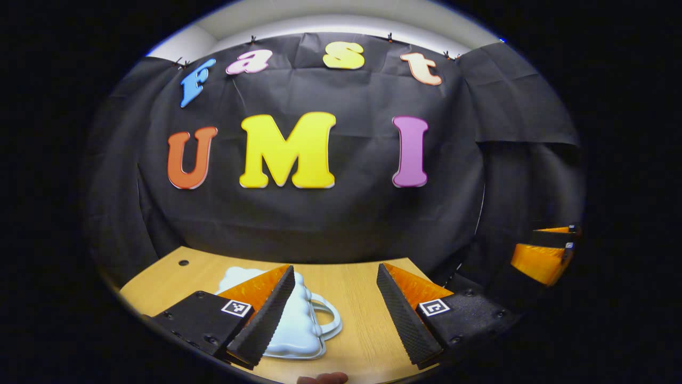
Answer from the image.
(1) Depth check: which is nearer the camera, the surface at (x=235, y=234) or the desk at pixel (x=362, y=298)?
A) the desk at pixel (x=362, y=298)
B) the surface at (x=235, y=234)
Solution: A)
(2) How far off is the surface at (x=254, y=81) from whoever took this picture?
A) 687 mm
B) 225 mm
C) 327 mm
D) 474 mm
Solution: D)
(3) What is the distance between the camera and the surface at (x=342, y=107)?
A) 235 mm
B) 359 mm
C) 839 mm
D) 549 mm
Solution: D)
(4) What depth would a depth sensor at the camera report for the surface at (x=303, y=220)?
A) 105 mm
B) 186 mm
C) 586 mm
D) 330 mm
Solution: C)
(5) how much further back is the surface at (x=206, y=132) compared to the surface at (x=278, y=274)
A) 559 mm
B) 837 mm
C) 373 mm
D) 1253 mm
Solution: C)
(6) How far off is the surface at (x=278, y=274) from the desk at pixel (x=362, y=298)?
A) 996 mm
B) 495 mm
Solution: B)
